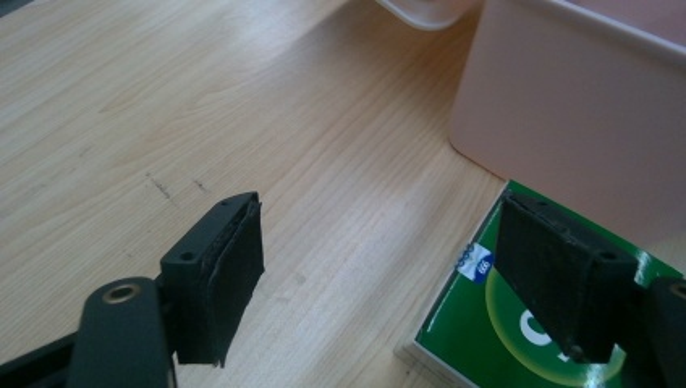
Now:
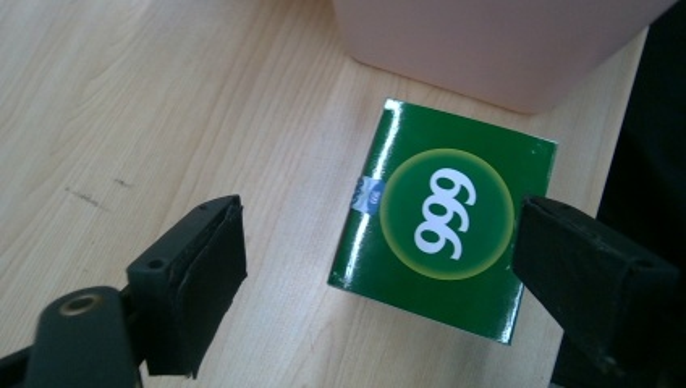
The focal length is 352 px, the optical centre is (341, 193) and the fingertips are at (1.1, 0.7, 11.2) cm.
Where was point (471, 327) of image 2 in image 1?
out of view
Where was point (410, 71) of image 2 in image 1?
[504, 172]
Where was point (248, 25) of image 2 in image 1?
[363, 91]
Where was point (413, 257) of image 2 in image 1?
[517, 344]
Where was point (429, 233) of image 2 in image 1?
[537, 323]
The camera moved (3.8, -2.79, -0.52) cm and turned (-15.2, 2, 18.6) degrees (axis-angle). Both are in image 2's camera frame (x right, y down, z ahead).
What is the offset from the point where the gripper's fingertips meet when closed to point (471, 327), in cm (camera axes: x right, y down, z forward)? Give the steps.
In image 1: out of view, so can't triangulate
Estimated depth ≈ 13.4 cm
Right of the camera = (x - centre x) × depth / focal length = (471 - 341) × 13.4 / 352 = 4.9 cm
Down from the camera = (y - centre y) × depth / focal length = (327 - 193) × 13.4 / 352 = 5.1 cm
From the fingertips = (right, down, depth) - fingertips = (4.9, 5.1, 13.4) - (1.1, 0.7, 11.2) = (3.8, 4.4, 2.2) cm
Between the fingers? no
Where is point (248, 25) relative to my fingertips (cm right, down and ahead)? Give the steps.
In image 1: (363, 91)
Lens distortion: small
With the camera's turn undone = (363, 91) rotated by (15.2, -2, -18.6) degrees = (299, -20)
Disparity in x = 299 - 248 = 51 px
Pixels from centre = 299 - 341 = -42 px
Depth = (focal length × move right - pixels from centre × move ahead) / disparity = (352 × 3.8 - (-42) × (-0.52)) / 51 = (1337.6 - 21.84) / 51 = 1315.76 / 51 = 25.8 cm
Right of the camera = (x - centre x) × depth / focal length = (248 - 341) × 25.8 / 352 = -6.8 cm
Down from the camera = (y - centre y) × depth / focal length = (25 - 193) × 25.8 / 352 = -12.3 cm
From the fingertips = (right, down, depth) - fingertips = (-6.8, -12.3, 25.8) - (1.1, 0.7, 11.2) = (-7.9, -13.0, 14.6) cm
Between the fingers? no
